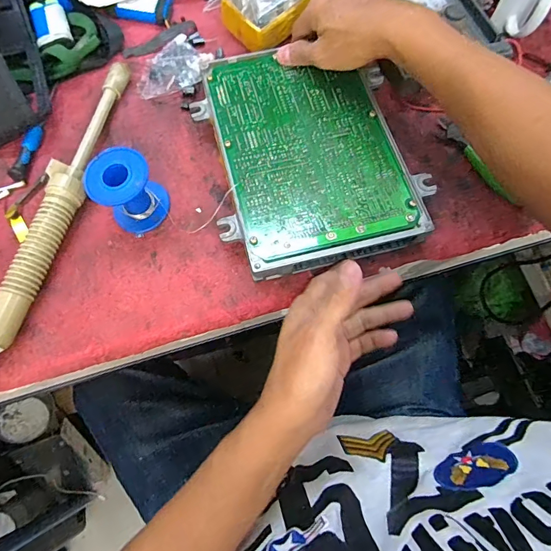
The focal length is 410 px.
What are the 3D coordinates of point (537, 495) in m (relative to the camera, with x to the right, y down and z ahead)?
(0.159, 0.133, 0.253)

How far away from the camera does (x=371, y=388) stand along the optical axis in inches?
23.07

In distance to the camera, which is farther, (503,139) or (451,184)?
(451,184)

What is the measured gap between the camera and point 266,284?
369 mm

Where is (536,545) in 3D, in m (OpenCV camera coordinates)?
(0.139, 0.144, 0.223)

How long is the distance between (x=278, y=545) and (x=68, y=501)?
818 mm

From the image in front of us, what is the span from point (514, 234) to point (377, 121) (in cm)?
16.8

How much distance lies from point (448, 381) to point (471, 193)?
29.8 centimetres

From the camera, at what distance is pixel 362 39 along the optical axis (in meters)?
0.357

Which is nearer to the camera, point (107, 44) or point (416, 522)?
point (416, 522)

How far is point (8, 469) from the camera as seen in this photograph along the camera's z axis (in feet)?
2.686

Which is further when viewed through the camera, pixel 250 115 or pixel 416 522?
pixel 250 115

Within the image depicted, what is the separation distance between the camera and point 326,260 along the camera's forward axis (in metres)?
0.366

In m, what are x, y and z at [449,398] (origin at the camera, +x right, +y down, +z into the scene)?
(0.241, 0.170, 0.574)

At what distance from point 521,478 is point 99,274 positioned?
14.24 inches

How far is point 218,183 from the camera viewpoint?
0.403m

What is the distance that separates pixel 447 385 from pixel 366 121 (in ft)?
1.265

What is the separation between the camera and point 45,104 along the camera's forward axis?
0.420 metres

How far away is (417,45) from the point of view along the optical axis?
335 millimetres

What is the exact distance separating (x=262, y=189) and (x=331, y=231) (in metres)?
0.074

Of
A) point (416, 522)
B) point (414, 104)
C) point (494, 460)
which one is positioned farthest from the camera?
point (414, 104)

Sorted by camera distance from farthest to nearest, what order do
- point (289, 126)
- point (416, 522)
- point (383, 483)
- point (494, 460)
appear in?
point (289, 126) > point (383, 483) > point (494, 460) > point (416, 522)

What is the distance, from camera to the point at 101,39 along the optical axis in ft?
1.462
